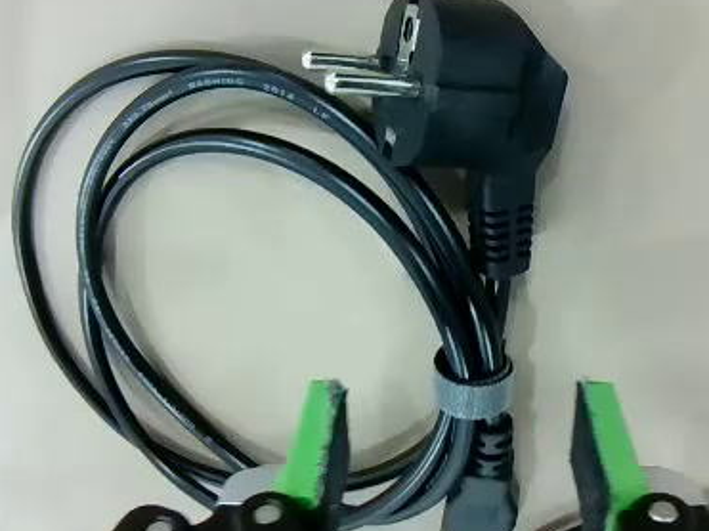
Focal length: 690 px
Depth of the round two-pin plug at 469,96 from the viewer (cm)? 12.4 cm
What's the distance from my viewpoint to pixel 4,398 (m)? 0.290 m
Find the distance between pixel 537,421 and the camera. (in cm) 19.4 cm
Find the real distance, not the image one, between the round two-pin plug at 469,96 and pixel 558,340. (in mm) 83 mm
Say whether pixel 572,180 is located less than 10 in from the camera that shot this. Yes
